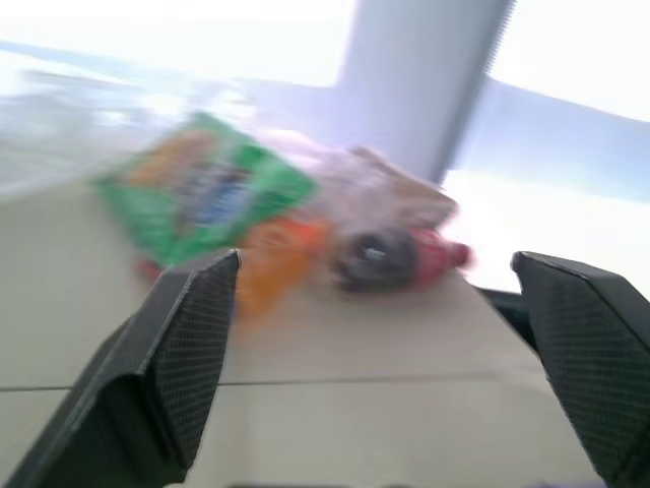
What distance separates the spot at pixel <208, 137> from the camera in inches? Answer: 14.8 in.
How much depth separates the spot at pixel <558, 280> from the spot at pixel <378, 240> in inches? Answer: 11.3 in.
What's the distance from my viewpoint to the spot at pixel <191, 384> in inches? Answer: 2.8 in.
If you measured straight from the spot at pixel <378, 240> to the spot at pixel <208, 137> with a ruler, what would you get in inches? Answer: 7.3 in.
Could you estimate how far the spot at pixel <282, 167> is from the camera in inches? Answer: 13.8 in.
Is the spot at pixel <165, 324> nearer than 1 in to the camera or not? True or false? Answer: False.
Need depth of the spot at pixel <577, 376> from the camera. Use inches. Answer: 3.0 in.
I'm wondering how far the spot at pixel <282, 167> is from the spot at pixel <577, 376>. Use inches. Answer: 11.8 in.
